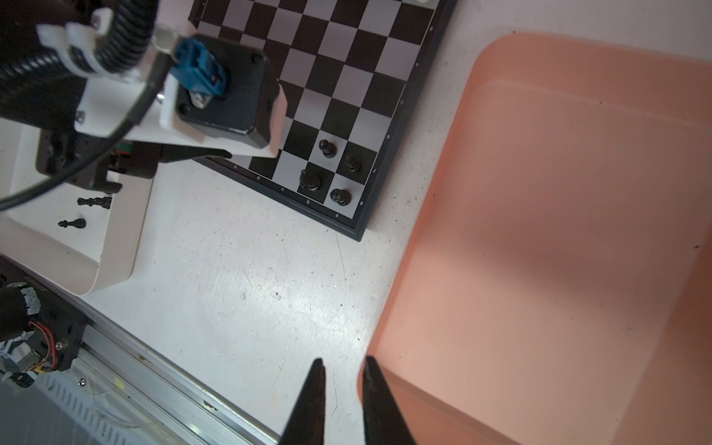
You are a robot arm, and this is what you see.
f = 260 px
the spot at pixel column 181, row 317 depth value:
0.276 meters.
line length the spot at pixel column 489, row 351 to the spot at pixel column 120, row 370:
0.407 meters.
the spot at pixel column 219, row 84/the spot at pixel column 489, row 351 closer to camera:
The spot at pixel column 219, row 84.
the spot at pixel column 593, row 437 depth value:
0.194 meters.
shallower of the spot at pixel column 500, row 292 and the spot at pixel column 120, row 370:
The spot at pixel column 500, row 292.
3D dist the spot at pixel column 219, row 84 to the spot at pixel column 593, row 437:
0.307 meters.
